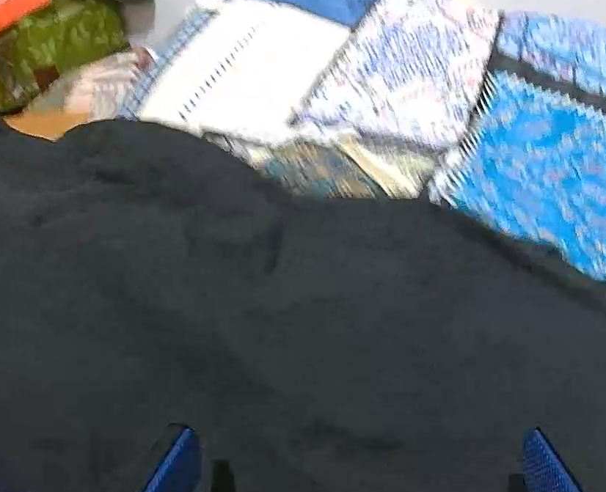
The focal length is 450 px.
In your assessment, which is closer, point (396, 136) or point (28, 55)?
point (396, 136)

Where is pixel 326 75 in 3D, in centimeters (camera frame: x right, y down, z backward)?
(2.2, -18.8, -47.5)

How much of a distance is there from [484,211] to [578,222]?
0.300ft

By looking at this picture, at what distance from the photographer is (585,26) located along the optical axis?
44.9 centimetres

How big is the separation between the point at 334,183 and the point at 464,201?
8.9cm

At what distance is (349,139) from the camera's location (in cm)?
37.6

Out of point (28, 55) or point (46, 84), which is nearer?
point (46, 84)

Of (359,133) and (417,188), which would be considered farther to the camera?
(359,133)

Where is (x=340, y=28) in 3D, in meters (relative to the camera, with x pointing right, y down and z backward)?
(0.038, -0.270, -0.511)

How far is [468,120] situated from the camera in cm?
40.3

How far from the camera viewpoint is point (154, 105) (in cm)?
45.5

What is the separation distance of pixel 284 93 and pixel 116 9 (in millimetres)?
1411

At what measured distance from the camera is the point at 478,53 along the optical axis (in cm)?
43.0

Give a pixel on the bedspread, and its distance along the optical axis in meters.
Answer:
[577,152], 0.372 meters

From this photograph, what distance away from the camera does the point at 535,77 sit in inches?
16.41

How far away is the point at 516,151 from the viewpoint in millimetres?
374

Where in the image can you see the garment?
[298, 342]

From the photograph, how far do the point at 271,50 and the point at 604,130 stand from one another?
37.0 centimetres

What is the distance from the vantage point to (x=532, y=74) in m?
0.42
